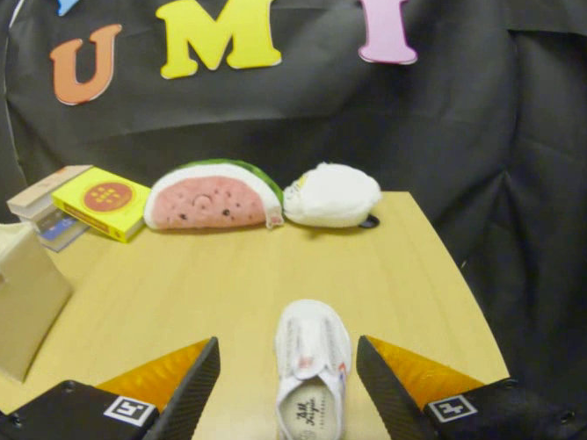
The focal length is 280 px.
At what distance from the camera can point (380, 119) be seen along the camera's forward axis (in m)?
0.723

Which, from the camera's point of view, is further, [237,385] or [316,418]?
[237,385]

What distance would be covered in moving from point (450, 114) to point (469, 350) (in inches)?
29.15

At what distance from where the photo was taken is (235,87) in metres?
0.687

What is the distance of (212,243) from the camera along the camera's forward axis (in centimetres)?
54.5

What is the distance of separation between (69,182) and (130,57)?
0.472 meters

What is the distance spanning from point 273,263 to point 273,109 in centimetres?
49.4

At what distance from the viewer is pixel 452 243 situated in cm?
92.1

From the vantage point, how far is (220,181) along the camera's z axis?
52.4cm

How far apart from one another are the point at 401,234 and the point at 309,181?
0.217 meters

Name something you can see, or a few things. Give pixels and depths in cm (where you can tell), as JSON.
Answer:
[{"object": "watermelon-slice pillow", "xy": [213, 198], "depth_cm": 52.9}, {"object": "yellow box", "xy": [101, 202], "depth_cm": 56.2}, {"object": "beige box", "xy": [3, 298]}, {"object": "white plush", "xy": [332, 196], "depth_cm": 50.7}, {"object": "desk", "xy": [216, 284], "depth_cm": 43.0}]

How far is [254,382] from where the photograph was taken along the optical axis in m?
0.263

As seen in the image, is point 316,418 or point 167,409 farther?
point 316,418

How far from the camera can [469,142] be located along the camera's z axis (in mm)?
734

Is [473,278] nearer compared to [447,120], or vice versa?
[447,120]

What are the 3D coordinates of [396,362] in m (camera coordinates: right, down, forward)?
(0.048, 0.076, 0.109)

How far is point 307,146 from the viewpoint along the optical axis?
0.773 m

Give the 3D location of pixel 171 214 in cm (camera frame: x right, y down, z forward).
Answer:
(-24.7, -1.2, 53.9)
